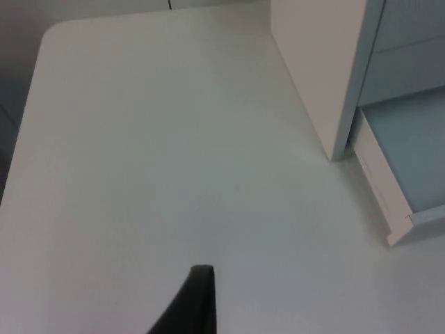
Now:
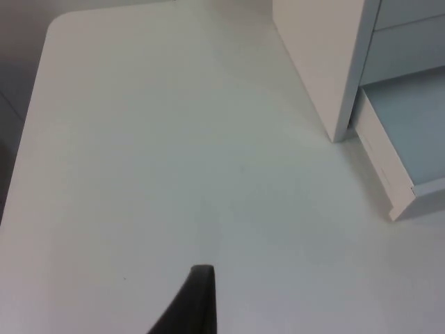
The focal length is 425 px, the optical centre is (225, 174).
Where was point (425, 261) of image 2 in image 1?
[423, 289]
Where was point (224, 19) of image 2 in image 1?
[222, 31]
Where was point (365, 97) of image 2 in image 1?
[363, 117]
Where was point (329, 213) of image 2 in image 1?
[325, 236]
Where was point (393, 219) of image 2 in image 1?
[390, 245]
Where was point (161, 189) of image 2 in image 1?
[153, 208]
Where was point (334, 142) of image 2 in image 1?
[332, 161]
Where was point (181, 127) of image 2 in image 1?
[175, 143]
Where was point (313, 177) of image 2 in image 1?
[309, 198]
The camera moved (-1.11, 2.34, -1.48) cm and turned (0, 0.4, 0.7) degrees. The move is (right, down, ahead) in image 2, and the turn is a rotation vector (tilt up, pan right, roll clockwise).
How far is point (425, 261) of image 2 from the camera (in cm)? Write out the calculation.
In image 1: (423, 289)
Lens distortion: small
Corrected for the turn = (423, 289) rotated by (0, -0.4, -0.7) degrees = (421, 286)
Shift in y = 286 - 261 = 25 px
Pixels from centre = 286 - 174 = 112 px
Depth = (focal length * move down - pixels from centre * move ahead) / shift = (425 * 2.34 - 112 * (-1.48)) / 25 = (994.5 - (-165.76)) / 25 = 1160.26 / 25 = 46.4 cm
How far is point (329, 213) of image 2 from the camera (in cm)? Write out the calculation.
In image 1: (325, 236)
Lens distortion: small
Corrected for the turn = (325, 236) rotated by (0, -0.4, -0.7) degrees = (323, 235)
Shift in y = 235 - 213 = 22 px
Pixels from centre = 235 - 174 = 61 px
Depth = (focal length * move down - pixels from centre * move ahead) / shift = (425 * 2.34 - 61 * (-1.48)) / 22 = (994.5 - (-90.28)) / 22 = 1084.78 / 22 = 49.3 cm
